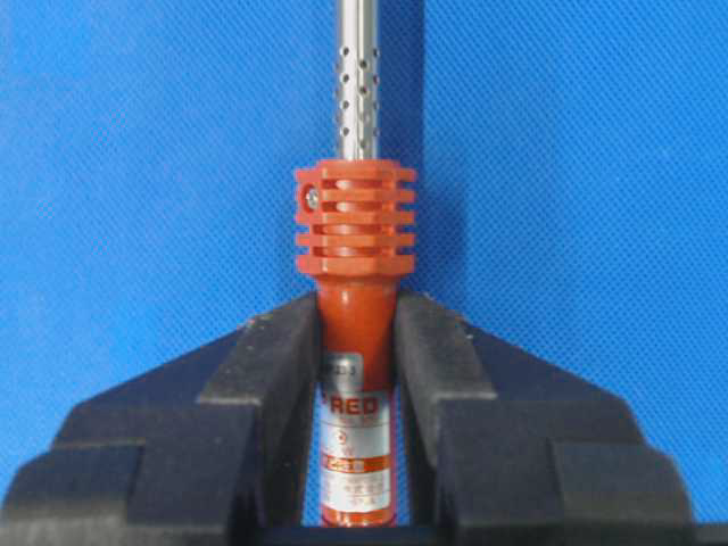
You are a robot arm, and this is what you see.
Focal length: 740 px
estimated depth of point (472, 378): 3.8 in
point (321, 19) distance from point (215, 295): 2.5 in
closer to viewer point (625, 499) vs point (321, 19): point (625, 499)
camera range to point (215, 295): 6.5 in
